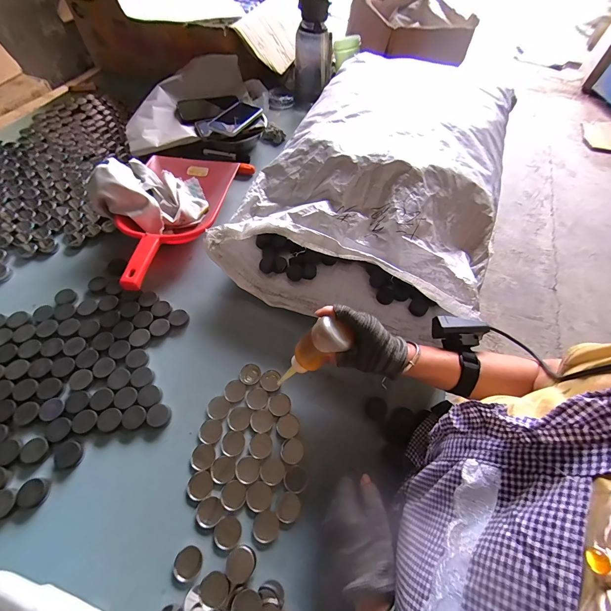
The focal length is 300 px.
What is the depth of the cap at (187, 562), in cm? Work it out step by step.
Endpoints: (188, 545), (188, 583)
Physical span ≈ 4.8 cm
Apparent span = 583 - 545 = 38 px
Depth = focal length · physical span / apparent span = 300 · 4.8 / 38 = 37.9 cm
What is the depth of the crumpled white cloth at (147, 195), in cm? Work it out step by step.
Endpoints: (89, 178), (204, 216)
Physical span ≈ 25.3 cm
Apparent span = √((204 - 89)² + (216 - 178)²) = 121 px
Depth = focal length · physical span / apparent span = 300 · 25.3 / 121 = 62.7 cm
